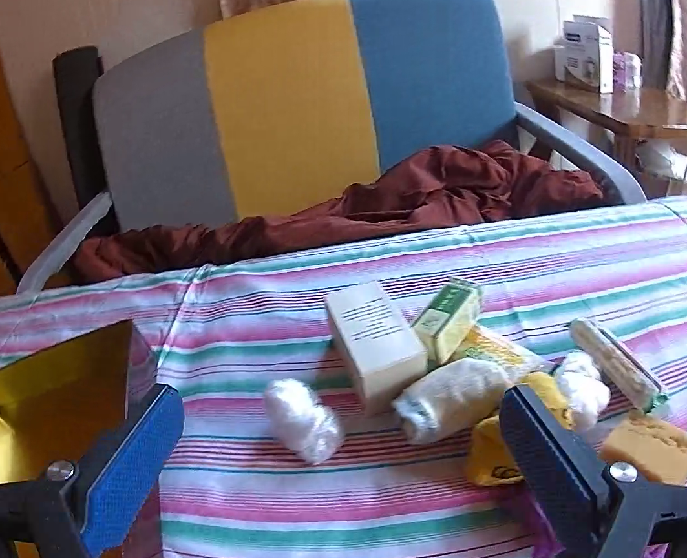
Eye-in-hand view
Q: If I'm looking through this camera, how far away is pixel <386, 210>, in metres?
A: 0.592
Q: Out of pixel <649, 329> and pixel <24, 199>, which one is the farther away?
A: pixel <24, 199>
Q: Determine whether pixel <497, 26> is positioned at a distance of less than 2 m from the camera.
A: yep
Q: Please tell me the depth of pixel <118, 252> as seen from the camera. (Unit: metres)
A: 0.601
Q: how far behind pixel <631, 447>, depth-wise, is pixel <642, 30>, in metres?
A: 0.772
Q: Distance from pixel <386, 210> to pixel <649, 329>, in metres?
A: 0.405
